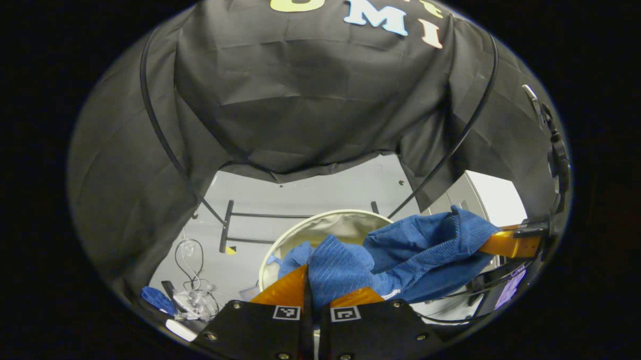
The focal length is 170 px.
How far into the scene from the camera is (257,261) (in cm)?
71.6

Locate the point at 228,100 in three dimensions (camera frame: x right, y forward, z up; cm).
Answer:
(-43.6, 63.0, 42.9)

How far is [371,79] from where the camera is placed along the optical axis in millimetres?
609

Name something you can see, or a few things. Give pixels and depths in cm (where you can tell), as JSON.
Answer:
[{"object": "blue ribbed knit garment", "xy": [403, 256]}, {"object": "grey floor", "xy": [319, 190], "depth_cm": 99.5}]

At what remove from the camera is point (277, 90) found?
2.076ft

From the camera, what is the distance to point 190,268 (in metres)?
0.598

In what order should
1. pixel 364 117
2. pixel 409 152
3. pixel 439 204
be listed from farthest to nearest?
pixel 409 152 → pixel 364 117 → pixel 439 204

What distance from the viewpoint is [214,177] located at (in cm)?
95.2

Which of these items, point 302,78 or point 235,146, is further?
point 235,146

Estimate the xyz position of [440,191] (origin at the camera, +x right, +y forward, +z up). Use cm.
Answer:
(90.2, 103.8, -9.8)

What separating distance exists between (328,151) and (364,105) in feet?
1.184

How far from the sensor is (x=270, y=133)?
2.692 feet

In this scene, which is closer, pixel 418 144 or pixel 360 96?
pixel 360 96

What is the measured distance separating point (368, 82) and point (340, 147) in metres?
0.437

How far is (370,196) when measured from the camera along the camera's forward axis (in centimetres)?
101.9

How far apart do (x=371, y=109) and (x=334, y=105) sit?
0.188m

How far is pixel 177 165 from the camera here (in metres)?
0.459

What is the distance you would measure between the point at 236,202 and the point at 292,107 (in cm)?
65.4
